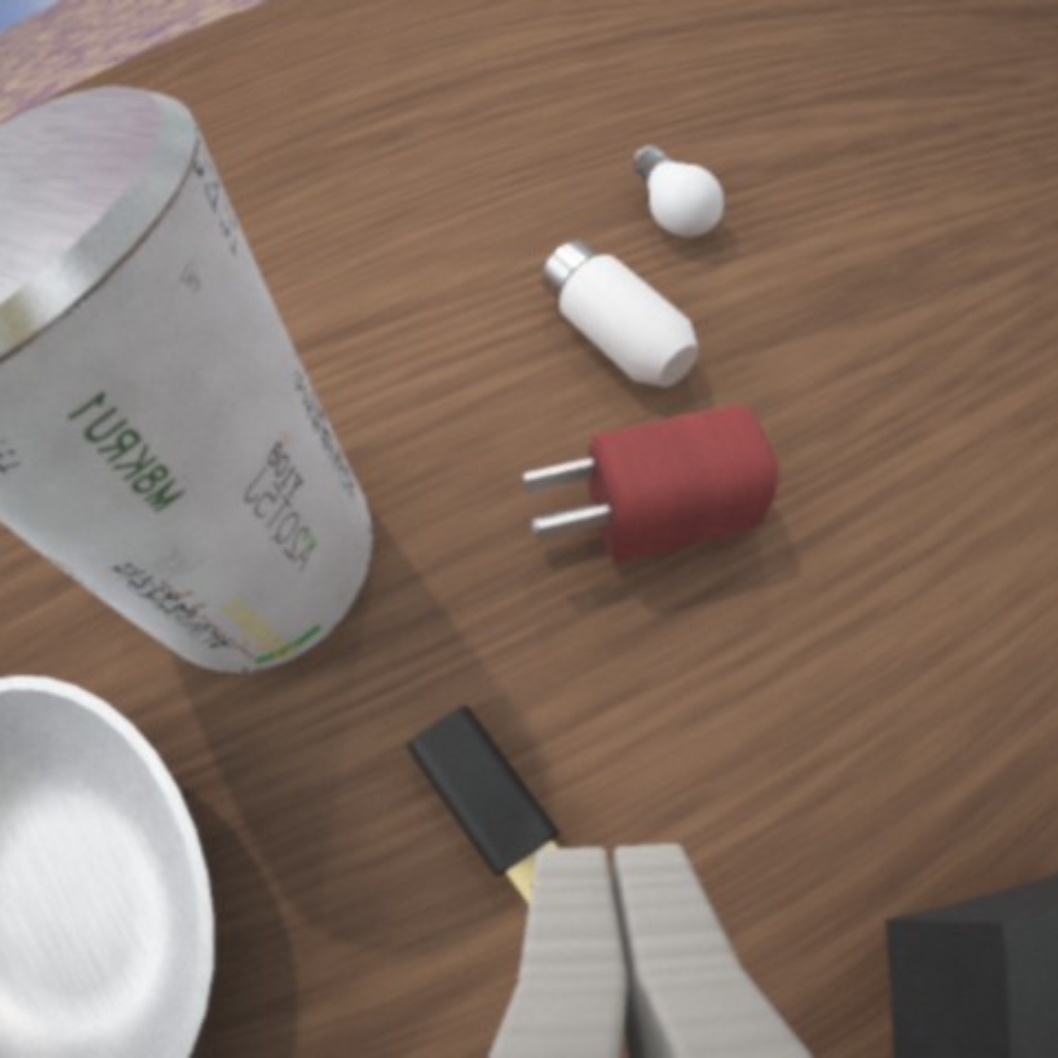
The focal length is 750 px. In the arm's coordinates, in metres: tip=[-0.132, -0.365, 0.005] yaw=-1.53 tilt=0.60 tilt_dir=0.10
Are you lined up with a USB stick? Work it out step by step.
USB stick: at (486, 796)
Where the gripper would land, going straight down: (591, 888)
Error right in the image: about -0.022 m
Error up in the image: about 0.021 m
Image right, in the arm's axes = (cos(yaw), sin(yaw)) = (cos(-1.53), sin(-1.53)) = (0.041, -0.999)
Image up, in the arm's axes = (-sin(yaw), cos(yaw)) = (0.999, 0.041)
Move = error right * image right + error up * image up = -0.022 * (0.041, -0.999) + 0.021 * (0.999, 0.041) = (0.020, 0.023) m
Target = tip + move = (-0.132, -0.365) + (0.020, 0.023) = (-0.112, -0.342) m
Length of the move = sqrt(0.020^2 + 0.023^2) = 0.030 m
Lined up (within 0.02 m)? 0.030 >= 0.02, so no
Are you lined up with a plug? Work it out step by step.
Plug: at (668, 483)
Where the gripper would land, going straight down: (591, 888)
Error right in the image: about 0.018 m
Error up in the image: about 0.083 m
Image right, in the arm's axes = (cos(yaw), sin(yaw)) = (cos(-1.53), sin(-1.53)) = (0.041, -0.999)
Image up, in the arm's axes = (-sin(yaw), cos(yaw)) = (0.999, 0.041)
Move = error right * image right + error up * image up = 0.018 * (0.041, -0.999) + 0.083 * (0.999, 0.041) = (0.084, -0.015) m
Target = tip + move = (-0.132, -0.365) + (0.084, -0.015) = (-0.048, -0.380) m
Length of the move = sqrt(0.084^2 + (-0.015)^2) = 0.085 m
Lined up (within 0.02 m)? 0.085 >= 0.02, so no
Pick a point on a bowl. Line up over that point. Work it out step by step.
Bowl: at (36, 884)
Where the gripper would land, going straight down: (591, 888)
Error right in the image: about -0.139 m
Error up in the image: about -0.010 m
Image right, in the arm's axes = (cos(yaw), sin(yaw)) = (cos(-1.53), sin(-1.53)) = (0.041, -0.999)
Image up, in the arm's axes = (-sin(yaw), cos(yaw)) = (0.999, 0.041)
Move = error right * image right + error up * image up = -0.139 * (0.041, -0.999) + (-0.010) * (0.999, 0.041) = (-0.016, 0.138) m
Target = tip + move = (-0.132, -0.365) + (-0.016, 0.138) = (-0.148, -0.227) m
Length of the move = sqrt((-0.016)^2 + 0.138^2) = 0.139 m
Lined up already (within 0.02 m)? 0.139 >= 0.02, so no
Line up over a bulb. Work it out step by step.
Bulb: at (679, 192)
Where the gripper would land, going straight down: (591, 888)
Error right in the image: about 0.037 m
Error up in the image: about 0.196 m
Image right, in the arm's axes = (cos(yaw), sin(yaw)) = (cos(-1.53), sin(-1.53)) = (0.041, -0.999)
Image up, in the arm's axes = (-sin(yaw), cos(yaw)) = (0.999, 0.041)
Move = error right * image right + error up * image up = 0.037 * (0.041, -0.999) + 0.196 * (0.999, 0.041) = (0.197, -0.029) m
Target = tip + move = (-0.132, -0.365) + (0.197, -0.029) = (0.065, -0.394) m
Length of the move = sqrt(0.197^2 + (-0.029)^2) = 0.199 m
Lined up already (within 0.02 m)? 0.199 >= 0.02, so no
